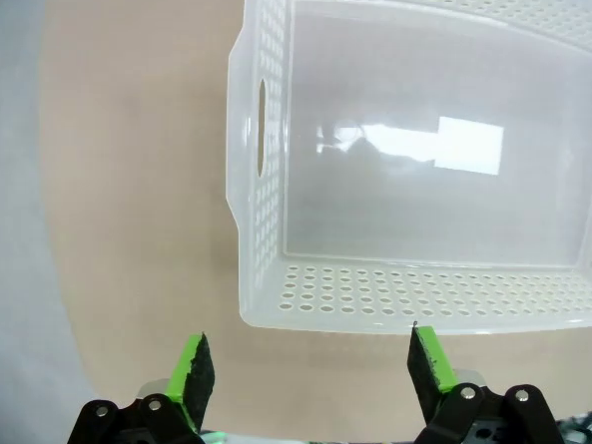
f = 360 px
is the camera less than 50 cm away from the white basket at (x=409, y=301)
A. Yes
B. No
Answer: A.
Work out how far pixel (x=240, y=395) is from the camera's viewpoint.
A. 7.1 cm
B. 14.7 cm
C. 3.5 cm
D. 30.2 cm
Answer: D.
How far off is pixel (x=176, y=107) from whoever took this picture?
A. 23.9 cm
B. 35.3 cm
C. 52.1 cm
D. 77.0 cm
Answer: A.
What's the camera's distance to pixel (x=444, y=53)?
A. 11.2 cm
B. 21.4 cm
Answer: B.
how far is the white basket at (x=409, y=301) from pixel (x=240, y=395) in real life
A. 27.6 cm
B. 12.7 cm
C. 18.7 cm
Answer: C.
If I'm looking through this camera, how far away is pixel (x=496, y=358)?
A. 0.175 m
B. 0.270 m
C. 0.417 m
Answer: B.
